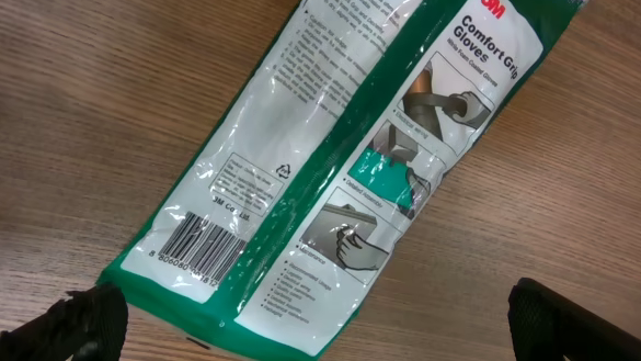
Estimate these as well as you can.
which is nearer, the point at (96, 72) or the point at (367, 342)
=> point at (96, 72)
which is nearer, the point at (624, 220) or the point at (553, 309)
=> point at (553, 309)
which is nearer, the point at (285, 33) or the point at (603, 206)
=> point at (285, 33)
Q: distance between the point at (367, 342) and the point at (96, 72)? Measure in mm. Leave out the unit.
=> 231
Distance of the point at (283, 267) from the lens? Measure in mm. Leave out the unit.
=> 208
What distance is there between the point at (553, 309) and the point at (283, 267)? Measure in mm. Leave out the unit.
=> 151
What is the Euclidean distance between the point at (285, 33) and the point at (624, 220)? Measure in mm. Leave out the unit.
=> 288
